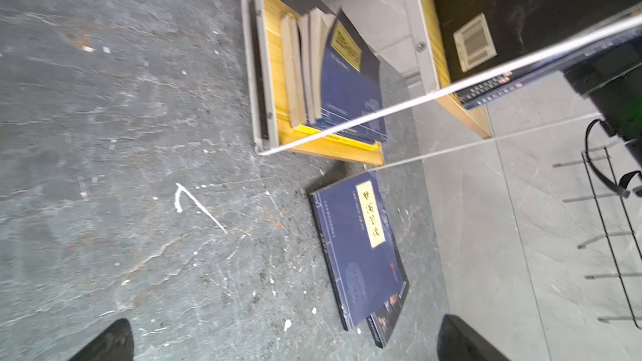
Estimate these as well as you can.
Laying a cloth over one half of the frame, left or right, which half leaves the barcode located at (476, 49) covered? right
Should a rope on the barcode be pulled rightwards to centre it in the frame? no
